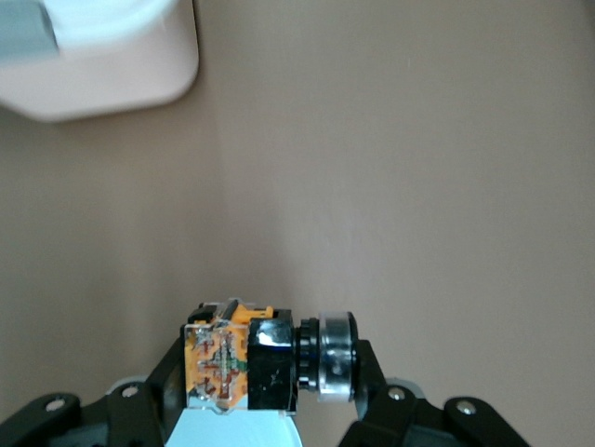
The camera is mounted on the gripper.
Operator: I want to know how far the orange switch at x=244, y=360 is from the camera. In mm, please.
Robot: Depth: 134 millimeters.
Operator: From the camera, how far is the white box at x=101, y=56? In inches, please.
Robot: It's about 10.2 inches away.
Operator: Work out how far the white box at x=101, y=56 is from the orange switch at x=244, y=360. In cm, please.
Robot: Roughly 24.5 centimeters in a straight line.
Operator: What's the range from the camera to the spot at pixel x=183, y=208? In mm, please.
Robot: Its depth is about 361 millimeters.
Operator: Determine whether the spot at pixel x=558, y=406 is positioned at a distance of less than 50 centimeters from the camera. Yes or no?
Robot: Yes
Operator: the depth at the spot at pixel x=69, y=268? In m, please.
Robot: Close to 0.353 meters.
